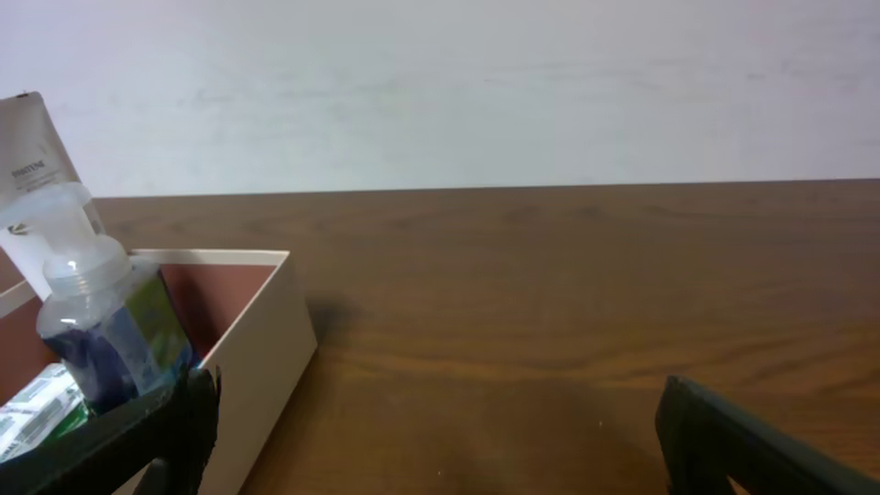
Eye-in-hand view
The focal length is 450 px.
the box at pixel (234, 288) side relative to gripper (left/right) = Left
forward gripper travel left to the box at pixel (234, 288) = 9 inches
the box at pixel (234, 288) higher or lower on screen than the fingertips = Higher
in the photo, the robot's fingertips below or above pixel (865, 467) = Above
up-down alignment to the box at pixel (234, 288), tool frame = Down: 4 inches
